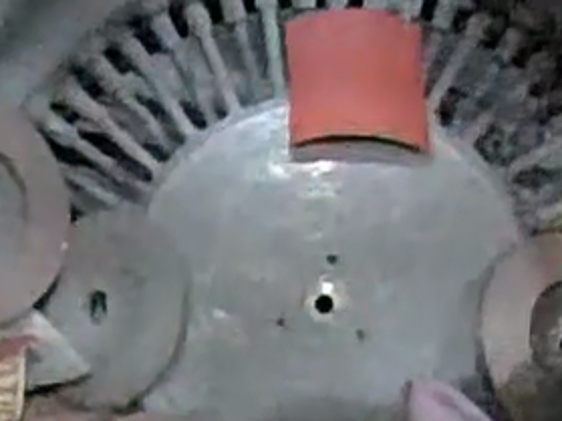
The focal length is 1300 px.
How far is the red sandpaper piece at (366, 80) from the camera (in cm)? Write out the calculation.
Opposite edges: (287, 78), (425, 78)
Real size ≈ 5.9 cm
Size in pixels = 425 − 287 = 138 px
Depth = focal length × real size ÷ size in pixels = 1300 × 5.9 ÷ 138 = 55.6 cm
